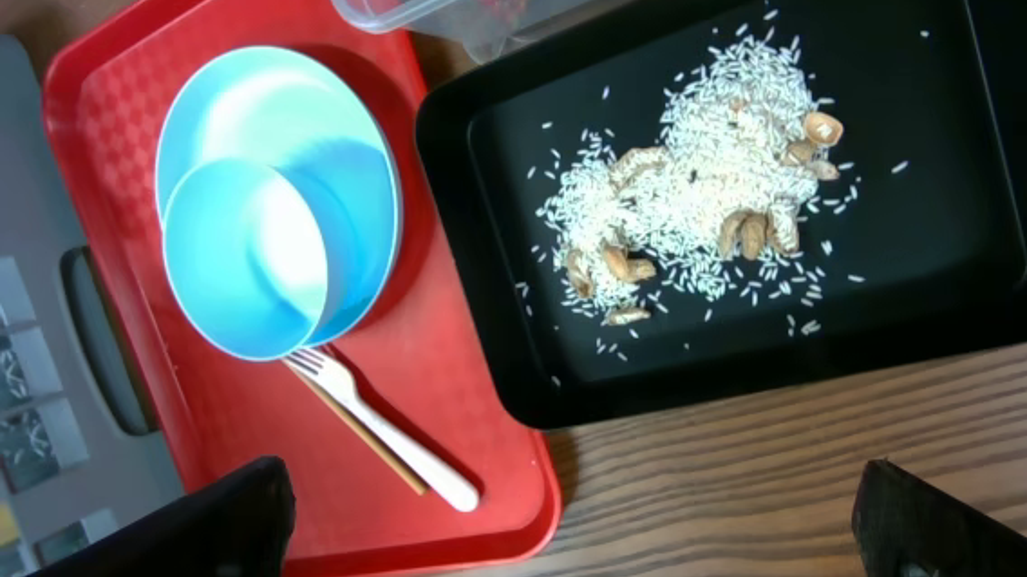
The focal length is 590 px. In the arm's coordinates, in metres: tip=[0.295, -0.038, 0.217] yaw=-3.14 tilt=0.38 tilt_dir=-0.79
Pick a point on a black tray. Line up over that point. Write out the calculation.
Black tray: pixel (966, 234)
Spot straight below the gripper: (692, 273)
Error right in the picture ≈ 0.124 m
Error up in the picture ≈ 0.026 m
Picture right, in the arm's axes = (cos(yaw), sin(yaw)) = (cos(-3.14), sin(-3.14)) = (-1.000, -0.002)
Picture up, in the arm's axes = (-sin(yaw), cos(yaw)) = (0.002, -1.000)
Move = error right · picture right + error up · picture up = 0.124 · (-1.000, -0.002) + 0.026 · (0.002, -1.000) = (-0.124, -0.026) m
Goal = tip + move = (0.295, -0.038) + (-0.124, -0.026) = (0.171, -0.064) m
Distance to move = √((-0.124)² + (-0.026)²) = 0.127 m
Lined up before the move (within 0.02 m)? 0.127 ≥ 0.02, so no
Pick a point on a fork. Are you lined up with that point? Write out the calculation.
Fork: pixel (311, 362)
Spot straight below the gripper: (692, 273)
Error right in the picture ≈ -0.246 m
Error up in the picture ≈ -0.073 m
Picture right, in the arm's axes = (cos(yaw), sin(yaw)) = (cos(-3.14), sin(-3.14)) = (-1.000, -0.002)
Picture up, in the arm's axes = (-sin(yaw), cos(yaw)) = (0.002, -1.000)
Move = error right · picture right + error up · picture up = -0.246 · (-1.000, -0.002) + (-0.073) · (0.002, -1.000) = (0.246, 0.073) m
Goal = tip + move = (0.295, -0.038) + (0.246, 0.073) = (0.541, 0.035) m
Distance to move = √(0.246² + 0.073²) = 0.257 m
Lined up (within 0.02 m)? 0.257 ≥ 0.02, so no
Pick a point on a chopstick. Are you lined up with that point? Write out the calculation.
Chopstick: pixel (371, 442)
Spot straight below the gripper: (692, 273)
Error right in the picture ≈ -0.203 m
Error up in the picture ≈ -0.124 m
Picture right, in the arm's axes = (cos(yaw), sin(yaw)) = (cos(-3.14), sin(-3.14)) = (-1.000, -0.002)
Picture up, in the arm's axes = (-sin(yaw), cos(yaw)) = (0.002, -1.000)
Move = error right · picture right + error up · picture up = -0.203 · (-1.000, -0.002) + (-0.124) · (0.002, -1.000) = (0.203, 0.124) m
Goal = tip + move = (0.295, -0.038) + (0.203, 0.124) = (0.498, 0.086) m
Distance to move = √(0.203² + 0.124²) = 0.238 m
Lined up (within 0.02 m)? 0.238 ≥ 0.02, so no
